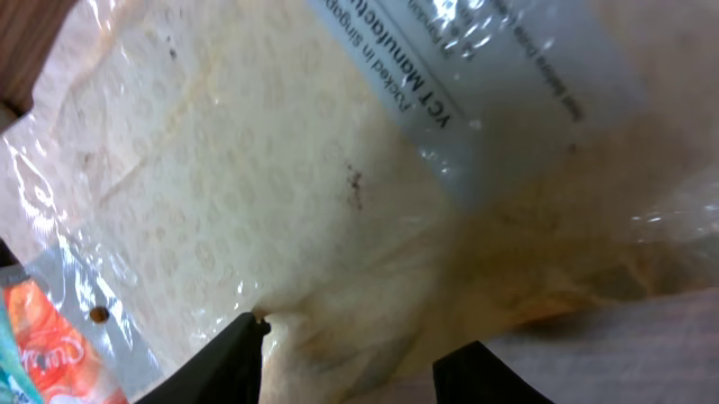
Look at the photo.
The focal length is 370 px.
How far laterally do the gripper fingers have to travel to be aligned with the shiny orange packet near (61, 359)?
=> Left 13.0 cm
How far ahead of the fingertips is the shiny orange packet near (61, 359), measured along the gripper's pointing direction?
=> Roughly 4.2 cm
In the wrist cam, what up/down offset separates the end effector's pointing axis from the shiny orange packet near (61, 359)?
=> Down 5.8 cm
